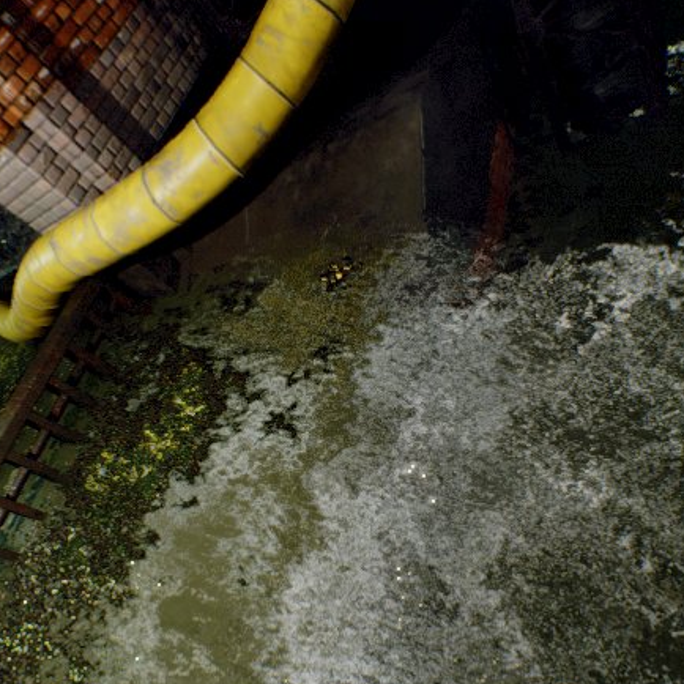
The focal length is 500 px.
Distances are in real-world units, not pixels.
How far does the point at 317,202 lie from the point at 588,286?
4.75 m

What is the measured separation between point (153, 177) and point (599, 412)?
17.7 ft

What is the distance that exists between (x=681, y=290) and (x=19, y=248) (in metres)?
7.16

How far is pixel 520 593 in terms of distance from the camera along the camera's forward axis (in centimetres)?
421

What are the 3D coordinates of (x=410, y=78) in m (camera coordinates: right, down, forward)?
(0.41, -1.58, 3.29)

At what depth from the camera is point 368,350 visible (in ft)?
9.68

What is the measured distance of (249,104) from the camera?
3.06m

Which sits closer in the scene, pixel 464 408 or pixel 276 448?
pixel 276 448

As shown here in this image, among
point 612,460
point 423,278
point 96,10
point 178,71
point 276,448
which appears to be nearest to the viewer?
point 423,278

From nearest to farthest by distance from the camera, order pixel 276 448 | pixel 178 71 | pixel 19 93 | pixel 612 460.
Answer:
pixel 276 448 → pixel 19 93 → pixel 178 71 → pixel 612 460

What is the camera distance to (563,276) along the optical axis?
575 centimetres

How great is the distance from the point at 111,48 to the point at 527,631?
5.93 m

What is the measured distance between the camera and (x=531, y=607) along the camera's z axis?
4.38m

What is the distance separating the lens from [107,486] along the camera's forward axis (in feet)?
11.8

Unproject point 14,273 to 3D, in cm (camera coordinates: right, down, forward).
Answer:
(-396, -80, 612)

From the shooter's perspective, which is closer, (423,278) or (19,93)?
(423,278)

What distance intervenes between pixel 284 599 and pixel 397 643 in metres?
0.75

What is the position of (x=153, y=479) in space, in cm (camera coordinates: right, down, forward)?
(-128, 94, 330)

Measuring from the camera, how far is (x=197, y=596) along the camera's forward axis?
2.59 meters

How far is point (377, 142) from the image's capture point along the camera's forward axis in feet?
10.5

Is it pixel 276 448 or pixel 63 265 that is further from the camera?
pixel 63 265

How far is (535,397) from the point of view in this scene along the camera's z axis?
4.47 meters

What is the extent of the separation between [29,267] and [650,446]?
657 centimetres
